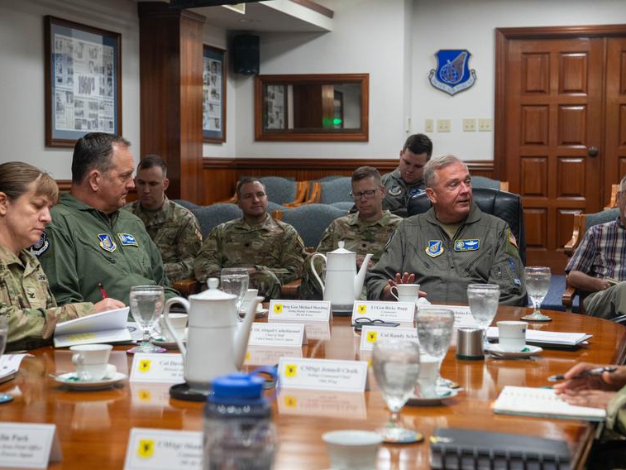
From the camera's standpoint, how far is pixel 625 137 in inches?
330

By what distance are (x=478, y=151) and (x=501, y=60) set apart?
89 cm

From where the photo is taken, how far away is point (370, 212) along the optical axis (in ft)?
15.2

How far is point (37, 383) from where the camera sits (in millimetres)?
1831

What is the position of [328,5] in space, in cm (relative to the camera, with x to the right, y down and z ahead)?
(16, -227, 885)

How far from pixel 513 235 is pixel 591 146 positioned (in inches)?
196

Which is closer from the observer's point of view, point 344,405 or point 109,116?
point 344,405

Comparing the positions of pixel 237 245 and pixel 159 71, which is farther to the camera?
pixel 159 71

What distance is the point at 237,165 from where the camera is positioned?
9.14 metres

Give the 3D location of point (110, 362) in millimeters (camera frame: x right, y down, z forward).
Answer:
(-461, 291, 2039)

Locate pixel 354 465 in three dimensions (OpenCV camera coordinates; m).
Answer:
(0.05, 0.30, 1.17)

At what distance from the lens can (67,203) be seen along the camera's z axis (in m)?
3.26

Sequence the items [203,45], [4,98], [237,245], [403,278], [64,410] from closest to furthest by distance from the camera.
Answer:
[64,410] < [403,278] < [237,245] < [4,98] < [203,45]

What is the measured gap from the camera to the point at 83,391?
5.79 feet

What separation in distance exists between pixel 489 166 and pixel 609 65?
4.77 ft

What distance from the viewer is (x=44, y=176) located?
8.60 ft

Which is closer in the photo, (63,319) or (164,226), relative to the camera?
(63,319)

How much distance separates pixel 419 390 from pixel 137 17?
6402mm

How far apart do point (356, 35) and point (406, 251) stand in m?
5.55

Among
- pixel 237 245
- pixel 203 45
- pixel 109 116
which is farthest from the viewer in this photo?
pixel 203 45

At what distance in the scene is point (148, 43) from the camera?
7491 millimetres

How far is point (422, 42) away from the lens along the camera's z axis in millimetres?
8774

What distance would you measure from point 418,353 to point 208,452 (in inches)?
20.3
